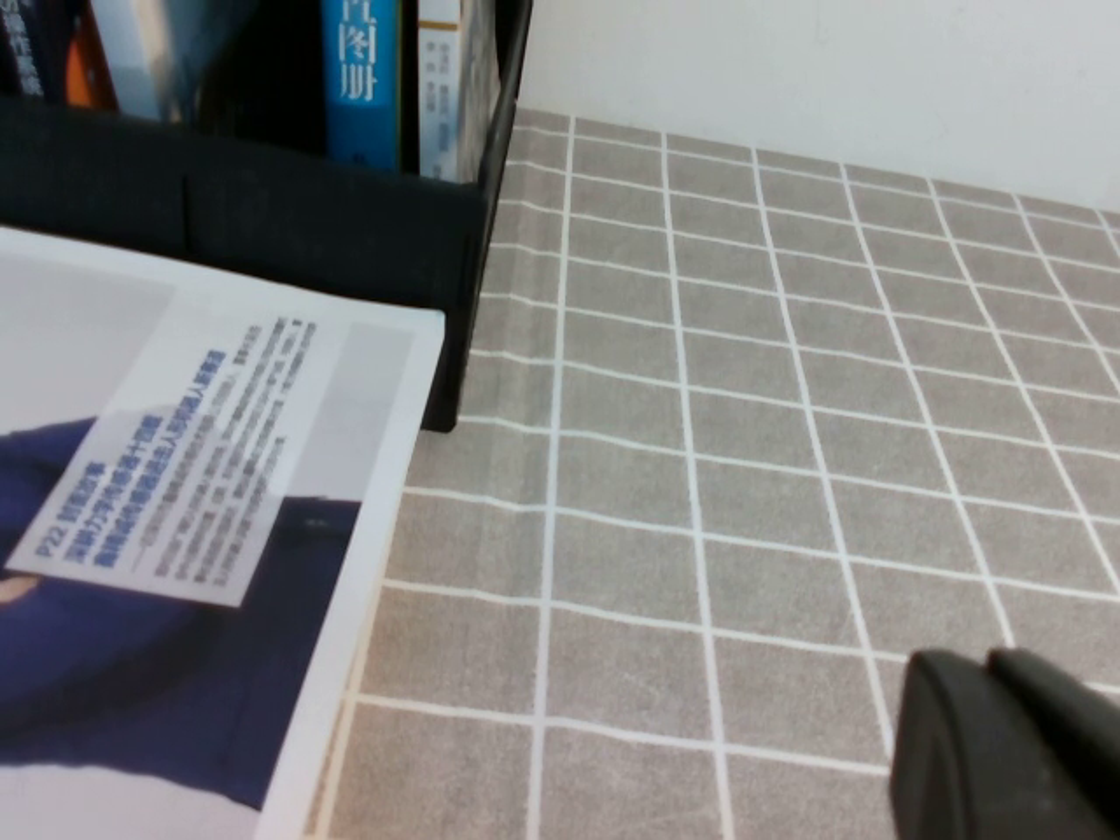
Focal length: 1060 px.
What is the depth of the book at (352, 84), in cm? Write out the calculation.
Actual size ≈ 2.3 cm
Edge pixels: (326, 84), (399, 84)
Size in pixels = 399 − 326 = 73 px
Distance = focal length × actual size ÷ size in pixels = 1060 × 2.3 ÷ 73 = 33.4 cm
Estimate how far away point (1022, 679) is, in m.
0.10
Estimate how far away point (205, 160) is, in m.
0.30
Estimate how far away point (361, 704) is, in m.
0.28
